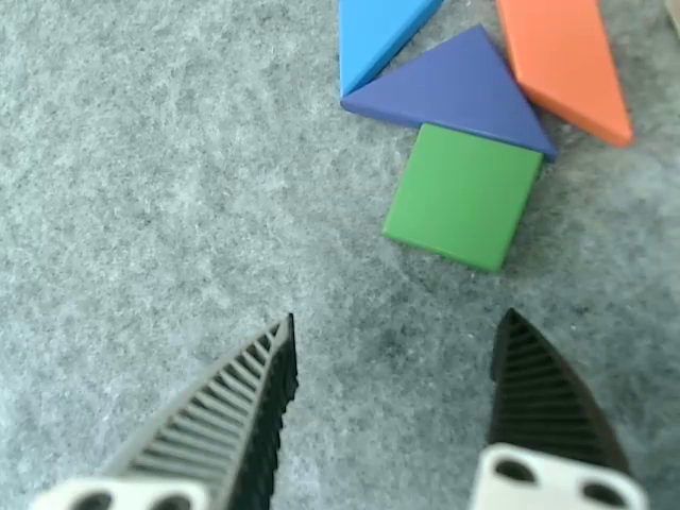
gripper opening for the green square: 3.0cm
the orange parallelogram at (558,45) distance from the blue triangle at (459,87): 2.5cm
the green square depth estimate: 12.3cm
